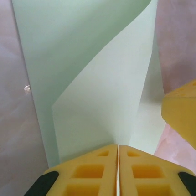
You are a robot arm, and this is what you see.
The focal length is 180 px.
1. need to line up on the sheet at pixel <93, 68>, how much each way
left by 0.015 meters, then up by 0.035 meters
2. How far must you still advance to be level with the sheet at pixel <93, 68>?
approx. 0.032 meters
